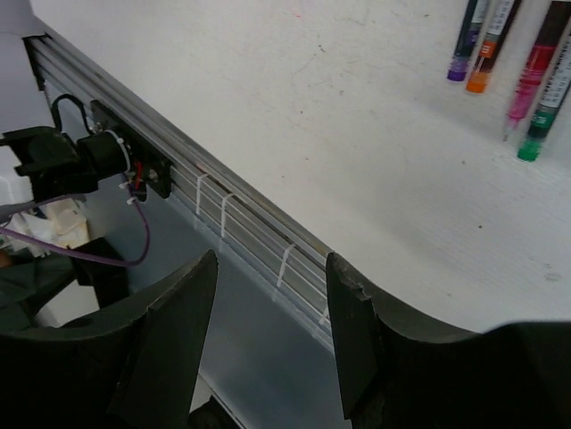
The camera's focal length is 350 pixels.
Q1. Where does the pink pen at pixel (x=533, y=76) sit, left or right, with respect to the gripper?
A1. right

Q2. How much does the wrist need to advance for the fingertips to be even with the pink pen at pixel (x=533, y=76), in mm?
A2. 78 mm

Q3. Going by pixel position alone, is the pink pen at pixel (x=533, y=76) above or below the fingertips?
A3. above

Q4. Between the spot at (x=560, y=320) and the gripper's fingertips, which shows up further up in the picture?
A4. the gripper's fingertips

